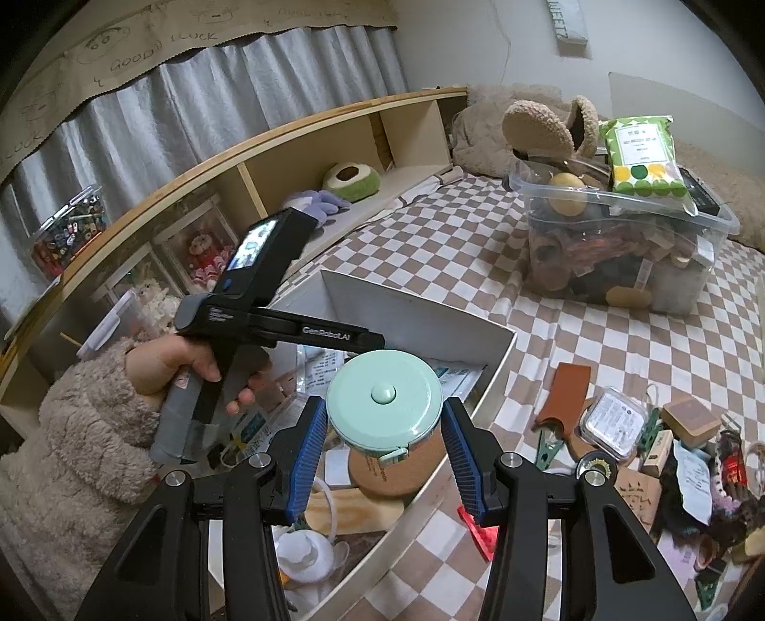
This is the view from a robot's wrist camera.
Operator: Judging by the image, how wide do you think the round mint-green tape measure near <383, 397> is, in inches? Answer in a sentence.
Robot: The physical width of the round mint-green tape measure near <383, 397> comes out to 1.7 in.
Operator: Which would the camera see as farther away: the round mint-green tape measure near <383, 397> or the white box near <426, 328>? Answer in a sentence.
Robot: Between the round mint-green tape measure near <383, 397> and the white box near <426, 328>, the object deeper in the scene is the white box.
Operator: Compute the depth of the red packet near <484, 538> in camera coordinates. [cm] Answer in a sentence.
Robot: From the viewpoint of this photo, the red packet near <484, 538> is 18.3 cm away.
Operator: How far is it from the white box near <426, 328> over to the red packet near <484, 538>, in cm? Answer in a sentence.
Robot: The straight-line distance between the white box near <426, 328> and the red packet near <484, 538> is 20.3 cm.
